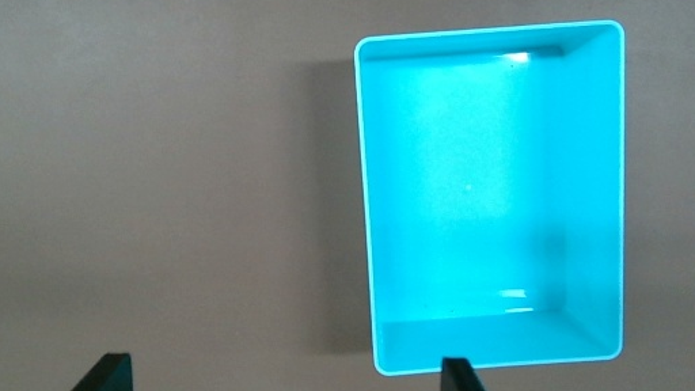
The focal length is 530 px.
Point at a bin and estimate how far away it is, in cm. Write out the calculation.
Position in the image: (489, 31)
Endpoints: (487, 29), (510, 366)
Size in pixels = √((510 - 487)² + (366 - 29)²) = 338 px
True size ≈ 31.9 cm
Distance from the camera = focal length · true size / size in pixels = 530 · 31.9 / 338 = 50.0 cm
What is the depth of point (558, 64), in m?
0.564
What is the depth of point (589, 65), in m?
0.506
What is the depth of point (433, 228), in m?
0.590
